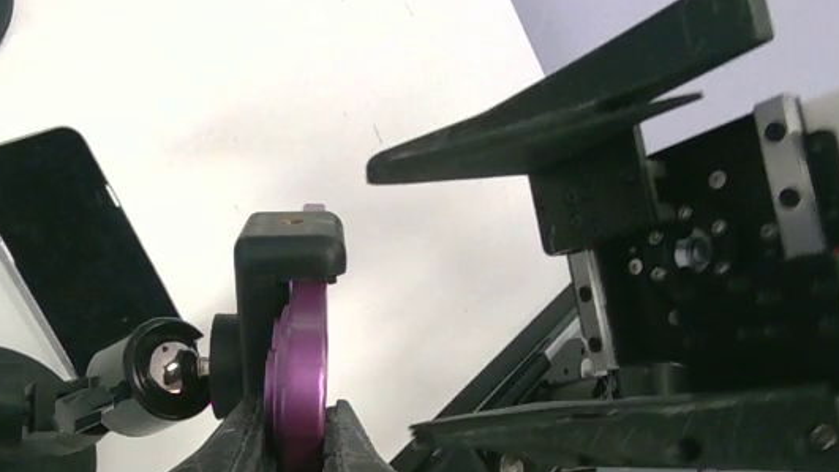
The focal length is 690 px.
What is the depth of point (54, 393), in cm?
27.5
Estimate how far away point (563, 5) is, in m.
0.733
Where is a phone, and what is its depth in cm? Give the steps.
Pixel: (38, 194)
Edges: (11, 272), (121, 209)
Size in pixels = sqrt((121 - 11)**2 + (272 - 209)**2) = 127 px
True size ~ 7.0 cm
Distance = focal length * true size / size in pixels = 690 * 7.0 / 127 = 38.0 cm
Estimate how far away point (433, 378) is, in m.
0.536
